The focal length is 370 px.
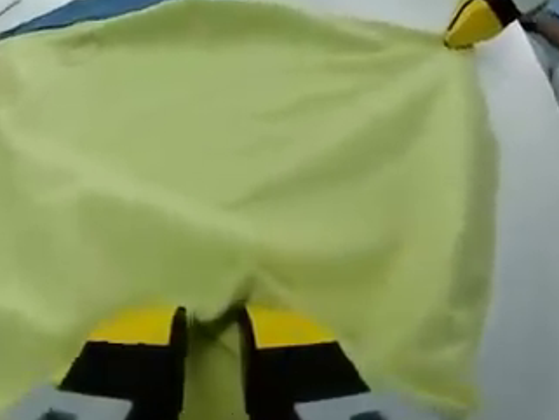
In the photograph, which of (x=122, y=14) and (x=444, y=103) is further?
(x=122, y=14)

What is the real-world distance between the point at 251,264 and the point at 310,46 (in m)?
0.162

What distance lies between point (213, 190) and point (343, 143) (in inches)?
2.72

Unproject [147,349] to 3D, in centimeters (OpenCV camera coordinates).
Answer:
(-3.3, 3.8, 8.8)

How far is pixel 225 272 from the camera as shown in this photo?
13.7 cm

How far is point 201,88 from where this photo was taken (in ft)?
0.649

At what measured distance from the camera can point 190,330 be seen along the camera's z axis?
0.406ft

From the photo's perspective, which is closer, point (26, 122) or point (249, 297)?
point (249, 297)

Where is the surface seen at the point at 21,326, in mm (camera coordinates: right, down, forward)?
(-96, 50, 112)

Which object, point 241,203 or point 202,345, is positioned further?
point 241,203

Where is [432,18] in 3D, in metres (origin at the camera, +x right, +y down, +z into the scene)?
(0.145, -0.160, 0.276)

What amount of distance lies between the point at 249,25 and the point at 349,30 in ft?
0.240

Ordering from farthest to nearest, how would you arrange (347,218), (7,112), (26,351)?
(7,112)
(347,218)
(26,351)

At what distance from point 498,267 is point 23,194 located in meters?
0.225

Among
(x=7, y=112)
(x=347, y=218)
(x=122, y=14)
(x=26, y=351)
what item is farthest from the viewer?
(x=122, y=14)

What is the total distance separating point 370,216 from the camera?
156 mm

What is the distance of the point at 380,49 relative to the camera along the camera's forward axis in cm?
23.3

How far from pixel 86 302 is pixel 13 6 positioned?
0.391 meters

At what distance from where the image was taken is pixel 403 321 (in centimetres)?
13.1

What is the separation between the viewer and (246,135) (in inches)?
7.03

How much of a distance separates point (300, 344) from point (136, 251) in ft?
0.249

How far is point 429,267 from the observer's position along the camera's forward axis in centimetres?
14.4

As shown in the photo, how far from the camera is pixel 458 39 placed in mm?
234
